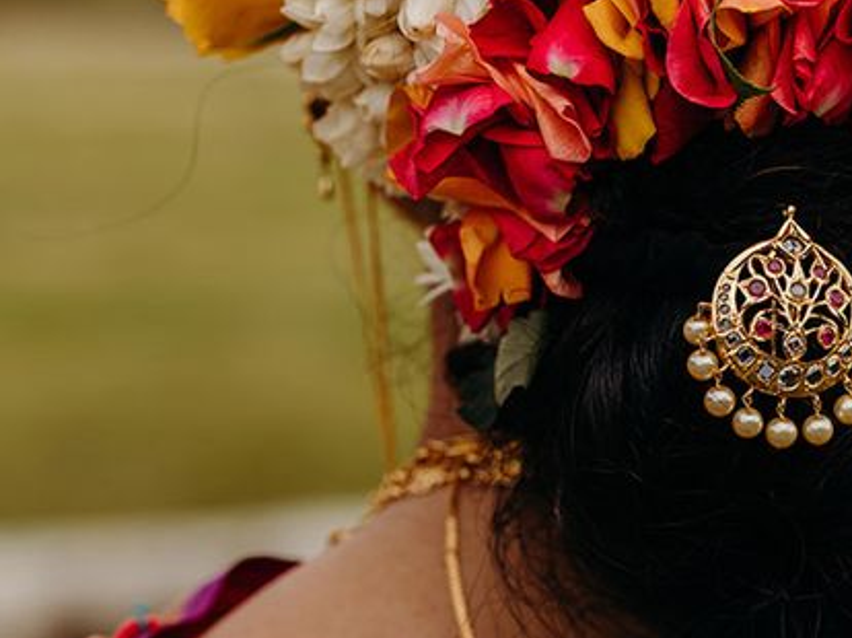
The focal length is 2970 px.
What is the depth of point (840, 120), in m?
0.83
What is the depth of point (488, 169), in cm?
84.3
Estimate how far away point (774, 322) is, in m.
0.79
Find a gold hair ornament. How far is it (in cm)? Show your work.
Position in the image: (785, 338)
Opposite edges: (785, 206), (795, 441)
Span in pixels = √((795 - 785)² + (441 - 206)²) = 235 px
Actual span ≈ 6.3 cm
Distance = focal length · actual span / span in pixels = 2970 · 6.3 / 235 = 79.6 cm
